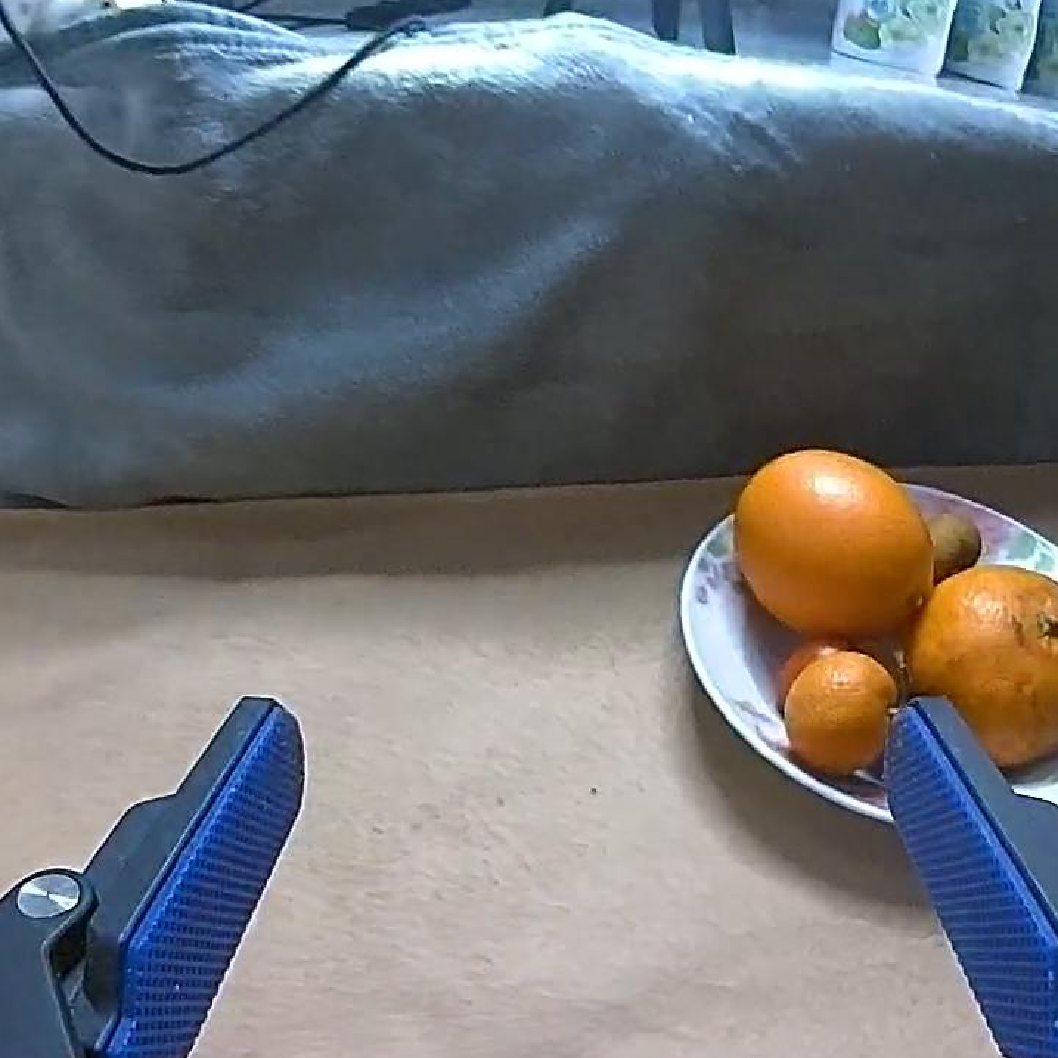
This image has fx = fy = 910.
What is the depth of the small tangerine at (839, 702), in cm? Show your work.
True size: about 3.8 cm
Edges: (817, 774), (855, 651)
Apparent size = sqrt((855 - 817)^2 + (774 - 651)^2) = 129 px
Distance from the camera = focal length * true size / apparent size = 910 * 3.8 / 129 = 26.8 cm
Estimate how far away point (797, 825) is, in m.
0.268
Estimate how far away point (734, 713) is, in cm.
26.9
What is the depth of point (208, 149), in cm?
27.9
